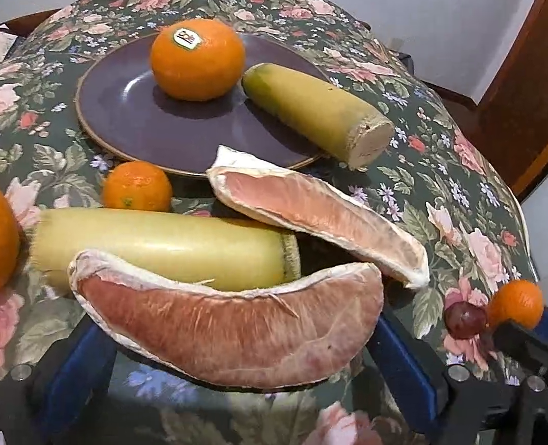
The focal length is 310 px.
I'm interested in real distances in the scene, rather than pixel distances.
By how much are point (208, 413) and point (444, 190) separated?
22.3cm

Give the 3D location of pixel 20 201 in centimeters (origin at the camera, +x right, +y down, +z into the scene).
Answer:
(-13.4, -1.1, 12.6)

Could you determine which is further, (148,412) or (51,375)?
(148,412)

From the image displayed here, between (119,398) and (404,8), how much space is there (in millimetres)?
1872

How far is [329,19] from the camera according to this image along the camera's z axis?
47.9cm

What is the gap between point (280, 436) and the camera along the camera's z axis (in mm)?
95

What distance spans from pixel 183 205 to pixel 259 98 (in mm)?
96

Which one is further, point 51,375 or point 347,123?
point 347,123

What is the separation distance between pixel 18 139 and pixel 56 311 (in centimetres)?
12.8

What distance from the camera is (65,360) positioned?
2.61 inches

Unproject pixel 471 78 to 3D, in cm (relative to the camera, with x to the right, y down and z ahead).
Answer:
(142.8, -99.1, 172.4)

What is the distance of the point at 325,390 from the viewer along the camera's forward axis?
0.111 m

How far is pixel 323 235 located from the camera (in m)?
0.125

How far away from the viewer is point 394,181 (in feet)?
0.654

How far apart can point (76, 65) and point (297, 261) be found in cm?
24.7

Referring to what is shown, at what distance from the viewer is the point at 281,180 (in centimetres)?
13.7

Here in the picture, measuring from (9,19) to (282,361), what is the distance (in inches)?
70.92

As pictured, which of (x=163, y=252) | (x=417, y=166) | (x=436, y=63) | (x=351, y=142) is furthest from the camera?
(x=436, y=63)

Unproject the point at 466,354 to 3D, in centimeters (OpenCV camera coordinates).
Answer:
(10.5, 7.0, 13.5)

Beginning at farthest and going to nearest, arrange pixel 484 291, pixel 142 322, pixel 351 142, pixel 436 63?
1. pixel 436 63
2. pixel 484 291
3. pixel 351 142
4. pixel 142 322

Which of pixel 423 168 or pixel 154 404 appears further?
pixel 423 168

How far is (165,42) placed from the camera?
0.550ft

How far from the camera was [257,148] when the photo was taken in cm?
18.6
